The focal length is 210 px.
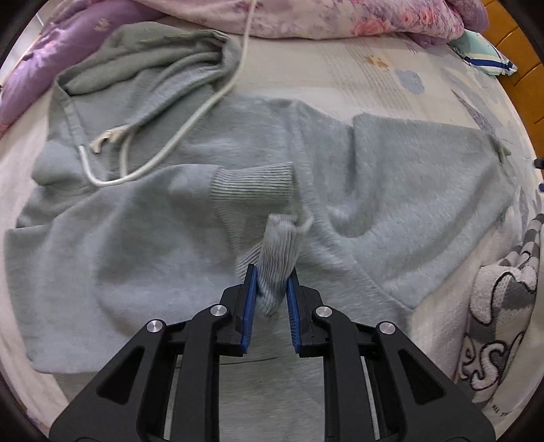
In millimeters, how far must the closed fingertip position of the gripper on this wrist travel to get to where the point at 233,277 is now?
29

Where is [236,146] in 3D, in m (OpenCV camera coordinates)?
(-0.030, -0.060, 0.163)

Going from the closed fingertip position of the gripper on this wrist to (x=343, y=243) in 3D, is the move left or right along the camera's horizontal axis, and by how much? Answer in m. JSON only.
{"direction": "right", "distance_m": 0.054}

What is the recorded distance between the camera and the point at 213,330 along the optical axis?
64 millimetres

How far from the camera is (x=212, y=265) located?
0.466 feet

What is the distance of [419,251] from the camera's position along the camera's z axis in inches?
6.08

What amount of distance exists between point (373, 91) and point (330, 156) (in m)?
0.12

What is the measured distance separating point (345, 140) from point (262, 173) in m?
0.09

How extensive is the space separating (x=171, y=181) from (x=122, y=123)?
0.370ft

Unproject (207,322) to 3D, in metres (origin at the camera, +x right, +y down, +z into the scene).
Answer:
(-0.024, 0.038, 0.067)

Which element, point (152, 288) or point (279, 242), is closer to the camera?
point (279, 242)

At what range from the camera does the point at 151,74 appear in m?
0.18

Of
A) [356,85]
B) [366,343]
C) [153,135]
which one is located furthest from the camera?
[356,85]

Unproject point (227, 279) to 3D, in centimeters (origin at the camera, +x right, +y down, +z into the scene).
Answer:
(-3.1, 4.2, 13.9)

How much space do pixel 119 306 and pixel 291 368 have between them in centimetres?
15.1

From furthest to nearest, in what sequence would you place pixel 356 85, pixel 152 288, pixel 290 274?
pixel 356 85 > pixel 152 288 > pixel 290 274

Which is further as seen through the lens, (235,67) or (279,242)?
(235,67)

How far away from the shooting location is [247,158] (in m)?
0.16

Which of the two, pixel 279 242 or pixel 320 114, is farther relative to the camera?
pixel 320 114

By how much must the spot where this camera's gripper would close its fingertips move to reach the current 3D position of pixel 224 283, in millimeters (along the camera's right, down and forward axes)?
(-33, 10, 8)

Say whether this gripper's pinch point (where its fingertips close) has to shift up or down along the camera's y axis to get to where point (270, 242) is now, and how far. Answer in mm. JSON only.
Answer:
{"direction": "up", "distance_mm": 22}

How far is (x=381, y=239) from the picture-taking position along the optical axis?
154mm

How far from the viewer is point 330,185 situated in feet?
0.53

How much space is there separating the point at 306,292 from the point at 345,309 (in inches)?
2.72

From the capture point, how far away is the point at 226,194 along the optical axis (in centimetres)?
14.0

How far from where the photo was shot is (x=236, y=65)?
18.2 cm

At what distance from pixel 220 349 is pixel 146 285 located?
0.11 meters
